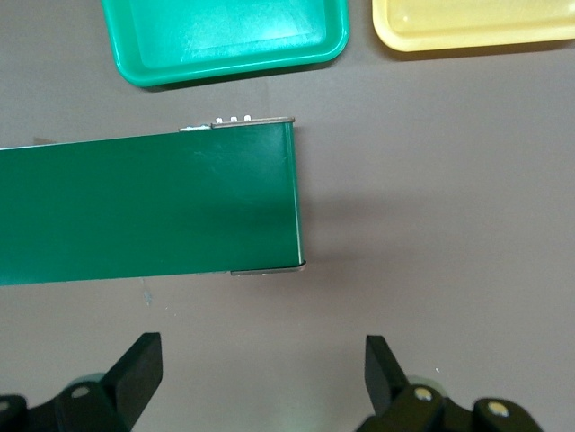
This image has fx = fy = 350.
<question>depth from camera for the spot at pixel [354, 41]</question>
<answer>Approximately 38.2 cm</answer>
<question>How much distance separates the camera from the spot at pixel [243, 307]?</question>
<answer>Approximately 46.5 cm</answer>
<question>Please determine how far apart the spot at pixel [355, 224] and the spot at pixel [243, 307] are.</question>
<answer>Approximately 18.5 cm</answer>
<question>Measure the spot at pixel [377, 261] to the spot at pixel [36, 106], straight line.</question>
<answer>Approximately 45.6 cm</answer>
